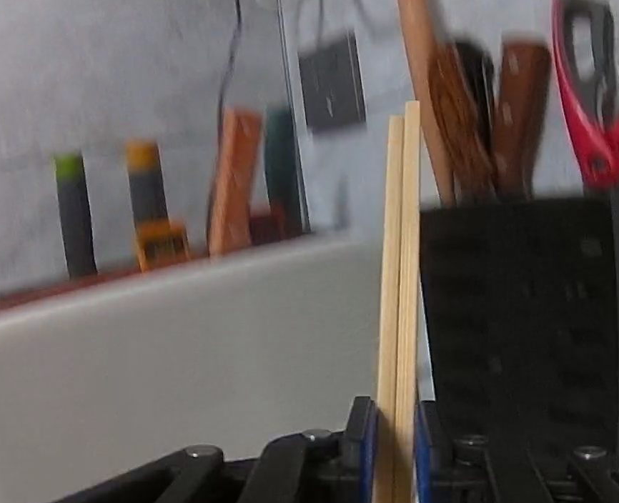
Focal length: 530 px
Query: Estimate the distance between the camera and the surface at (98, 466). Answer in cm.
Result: 31.5
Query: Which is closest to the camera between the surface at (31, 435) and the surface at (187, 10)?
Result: surface at (31, 435)
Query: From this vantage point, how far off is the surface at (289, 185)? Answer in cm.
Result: 46.5
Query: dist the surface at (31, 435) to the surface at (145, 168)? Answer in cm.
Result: 20.9
